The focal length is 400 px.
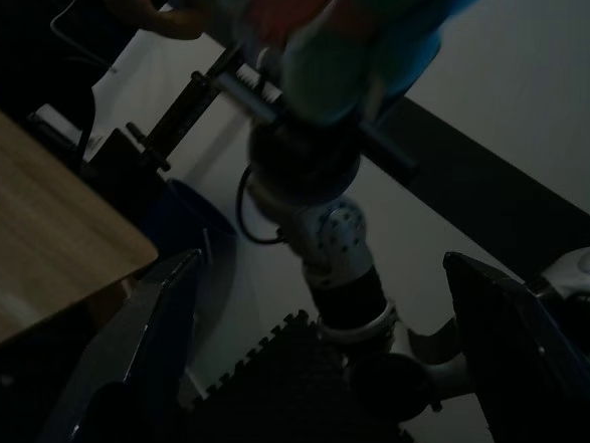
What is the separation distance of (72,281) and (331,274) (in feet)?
0.65

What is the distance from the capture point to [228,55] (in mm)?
1295

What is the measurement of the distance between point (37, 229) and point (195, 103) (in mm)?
1081

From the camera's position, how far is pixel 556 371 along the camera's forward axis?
0.07 metres

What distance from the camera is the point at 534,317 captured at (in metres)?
0.07

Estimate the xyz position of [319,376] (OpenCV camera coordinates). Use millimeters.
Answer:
(63, 397, 1033)

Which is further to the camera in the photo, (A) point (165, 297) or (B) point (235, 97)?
(B) point (235, 97)

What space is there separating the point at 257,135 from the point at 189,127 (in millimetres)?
1268

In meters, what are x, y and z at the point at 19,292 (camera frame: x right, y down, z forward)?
(-0.180, 0.047, 0.261)

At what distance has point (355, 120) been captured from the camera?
7.20 inches

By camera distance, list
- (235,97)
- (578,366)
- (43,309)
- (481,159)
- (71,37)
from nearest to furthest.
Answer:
(578,366) → (235,97) → (43,309) → (71,37) → (481,159)

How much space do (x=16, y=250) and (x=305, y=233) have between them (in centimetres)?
21.1

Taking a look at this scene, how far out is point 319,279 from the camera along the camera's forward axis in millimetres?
311

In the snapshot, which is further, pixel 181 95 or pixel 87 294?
pixel 181 95

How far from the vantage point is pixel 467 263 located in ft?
0.33

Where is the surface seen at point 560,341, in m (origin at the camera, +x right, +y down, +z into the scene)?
(0.047, 0.021, 0.072)

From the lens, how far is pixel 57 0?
2.566 feet

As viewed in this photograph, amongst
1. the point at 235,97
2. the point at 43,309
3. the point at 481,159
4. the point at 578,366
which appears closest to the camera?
the point at 578,366

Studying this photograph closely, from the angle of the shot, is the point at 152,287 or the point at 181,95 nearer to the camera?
the point at 152,287

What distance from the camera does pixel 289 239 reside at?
30.4 centimetres

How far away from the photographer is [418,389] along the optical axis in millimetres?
344

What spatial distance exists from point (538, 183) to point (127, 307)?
123.8 centimetres

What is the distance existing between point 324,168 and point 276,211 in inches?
3.13
